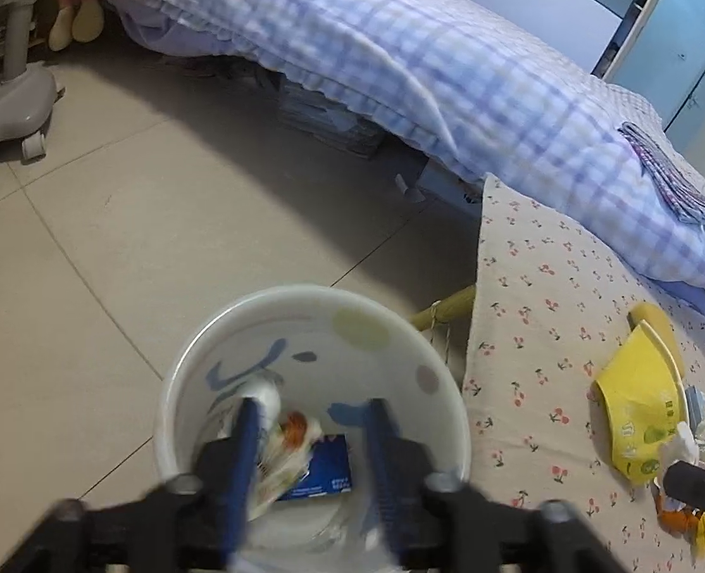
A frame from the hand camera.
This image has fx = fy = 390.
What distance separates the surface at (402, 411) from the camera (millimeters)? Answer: I'd say 277 mm.
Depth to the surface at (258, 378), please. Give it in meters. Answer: Approximately 0.319 m.
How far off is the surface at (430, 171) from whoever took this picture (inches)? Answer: Maybe 35.4 in.
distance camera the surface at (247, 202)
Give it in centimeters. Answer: Around 71.4 cm.
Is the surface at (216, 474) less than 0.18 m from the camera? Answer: yes
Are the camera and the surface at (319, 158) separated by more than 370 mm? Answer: yes
